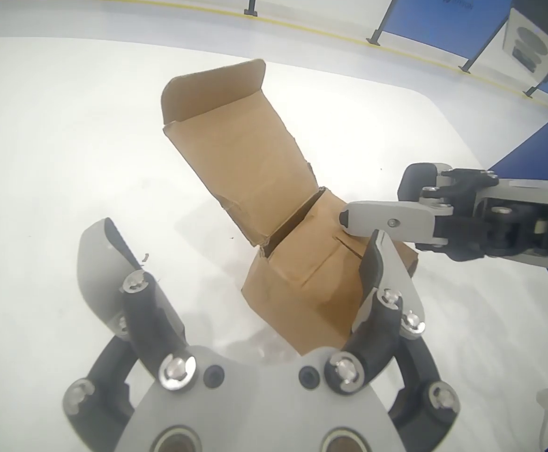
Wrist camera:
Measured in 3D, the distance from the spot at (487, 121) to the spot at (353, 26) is 179 cm.
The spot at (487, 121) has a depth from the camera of 222 cm.
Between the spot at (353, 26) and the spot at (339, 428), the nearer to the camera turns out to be the spot at (339, 428).
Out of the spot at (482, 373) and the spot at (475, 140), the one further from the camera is the spot at (475, 140).
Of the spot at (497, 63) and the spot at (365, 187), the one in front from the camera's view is the spot at (365, 187).
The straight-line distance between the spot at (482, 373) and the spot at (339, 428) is 26 cm.
